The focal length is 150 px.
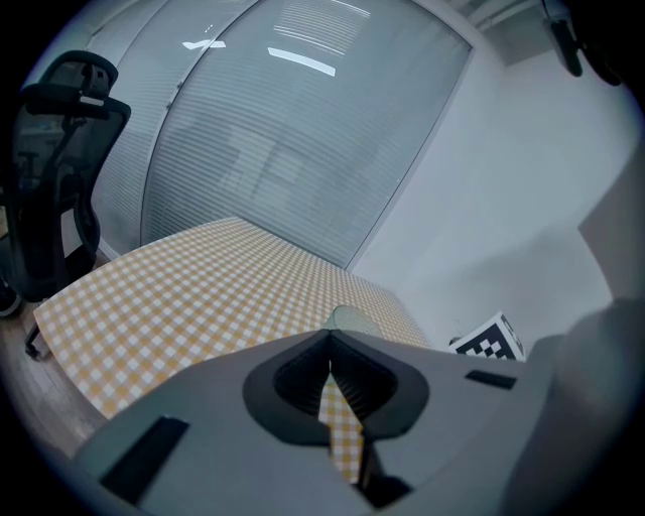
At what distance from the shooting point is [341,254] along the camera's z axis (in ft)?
2.08

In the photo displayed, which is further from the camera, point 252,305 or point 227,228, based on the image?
point 227,228

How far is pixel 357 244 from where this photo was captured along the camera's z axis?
0.62 m

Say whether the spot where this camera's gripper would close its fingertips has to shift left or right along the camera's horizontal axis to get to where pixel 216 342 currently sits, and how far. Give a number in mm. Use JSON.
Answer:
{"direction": "left", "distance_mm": 142}

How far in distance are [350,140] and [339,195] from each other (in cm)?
20.9

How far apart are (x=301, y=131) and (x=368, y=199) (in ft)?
1.16

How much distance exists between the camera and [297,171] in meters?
0.51

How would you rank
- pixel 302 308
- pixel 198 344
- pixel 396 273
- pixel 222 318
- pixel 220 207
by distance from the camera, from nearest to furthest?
pixel 198 344 < pixel 222 318 < pixel 302 308 < pixel 220 207 < pixel 396 273

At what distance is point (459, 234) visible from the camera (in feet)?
1.61

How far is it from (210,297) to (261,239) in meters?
0.30

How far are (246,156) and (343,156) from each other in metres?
0.36

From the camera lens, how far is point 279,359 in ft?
0.22

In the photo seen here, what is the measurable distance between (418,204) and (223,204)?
795 millimetres

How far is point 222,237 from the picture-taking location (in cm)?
36.0

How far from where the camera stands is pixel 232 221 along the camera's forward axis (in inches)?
18.73

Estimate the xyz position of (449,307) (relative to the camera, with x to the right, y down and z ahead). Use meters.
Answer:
(0.435, 0.177, 0.423)

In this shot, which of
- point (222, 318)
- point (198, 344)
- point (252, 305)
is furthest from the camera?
point (252, 305)

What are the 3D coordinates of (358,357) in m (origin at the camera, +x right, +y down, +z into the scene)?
(0.019, 0.055, 0.073)

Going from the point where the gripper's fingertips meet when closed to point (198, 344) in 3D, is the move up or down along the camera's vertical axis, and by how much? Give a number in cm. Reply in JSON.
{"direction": "down", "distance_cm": 5.1}

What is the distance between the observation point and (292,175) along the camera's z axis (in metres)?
0.51

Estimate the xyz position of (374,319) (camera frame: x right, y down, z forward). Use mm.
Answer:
(142, 178, 400)

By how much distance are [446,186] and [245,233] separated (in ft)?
2.70

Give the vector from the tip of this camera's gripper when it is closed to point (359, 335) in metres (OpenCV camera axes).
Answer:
(0.017, 0.001, -0.012)

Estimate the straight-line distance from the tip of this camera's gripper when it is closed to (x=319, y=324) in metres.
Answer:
0.19

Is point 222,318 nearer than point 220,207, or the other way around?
point 222,318

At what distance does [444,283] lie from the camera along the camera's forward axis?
482 mm
